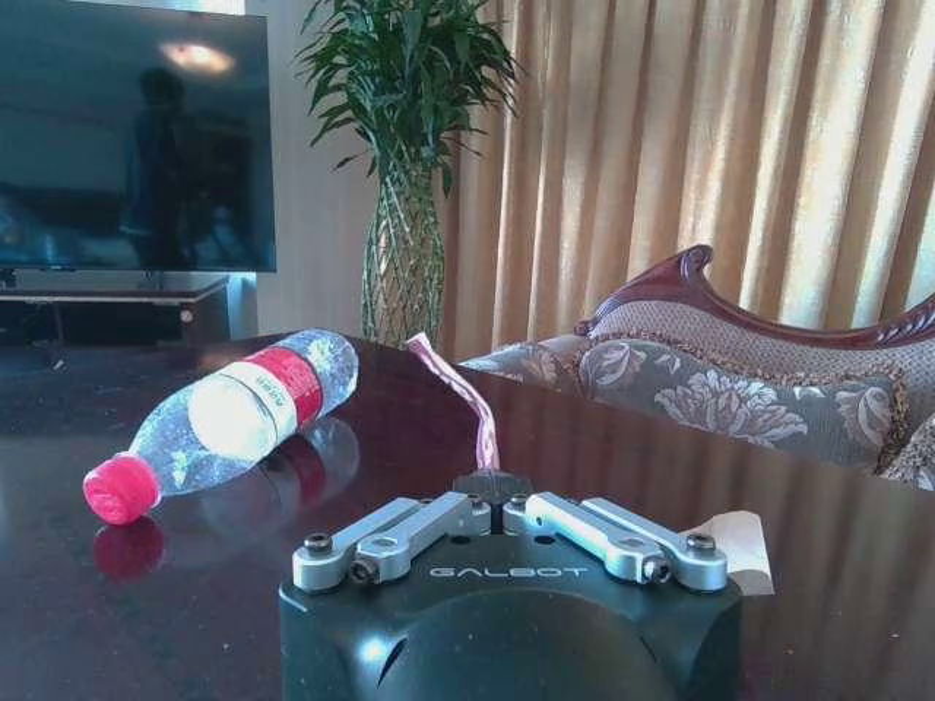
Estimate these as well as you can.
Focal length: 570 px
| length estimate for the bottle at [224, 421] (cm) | 20 |
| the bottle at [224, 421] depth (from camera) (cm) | 33 |
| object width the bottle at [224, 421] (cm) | 6 |
